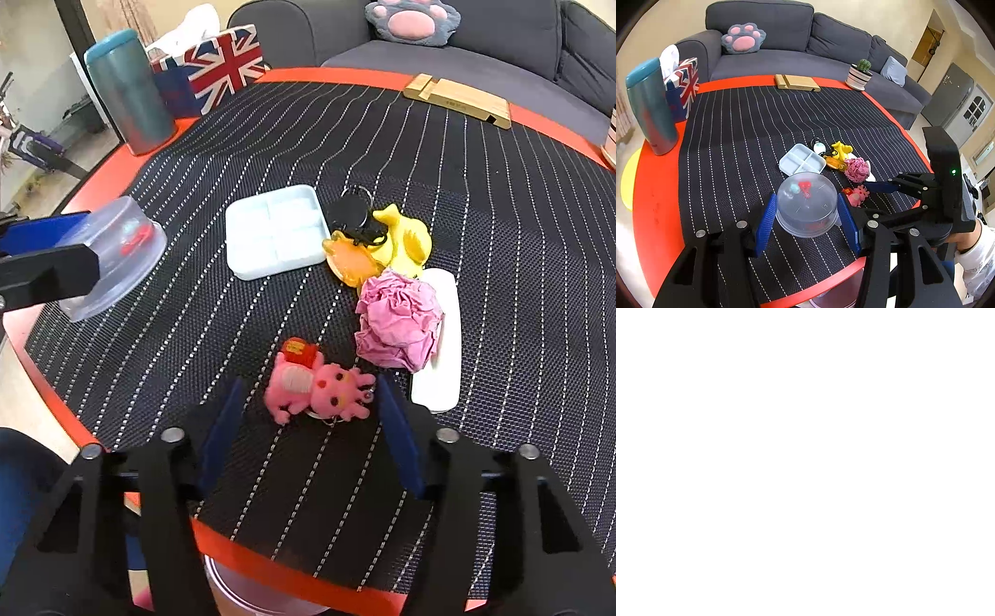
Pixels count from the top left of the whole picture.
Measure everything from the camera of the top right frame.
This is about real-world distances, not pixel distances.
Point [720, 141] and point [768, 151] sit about 8.4 cm from each other.
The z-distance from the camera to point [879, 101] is 93.0 cm.
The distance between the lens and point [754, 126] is 24.9 cm.
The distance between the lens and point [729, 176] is 18.0 cm.
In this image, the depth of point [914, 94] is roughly 127.9 cm.
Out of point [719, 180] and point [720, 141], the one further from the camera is point [720, 141].
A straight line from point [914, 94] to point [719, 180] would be 199.1 cm long.
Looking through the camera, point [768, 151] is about 22.1 cm away.
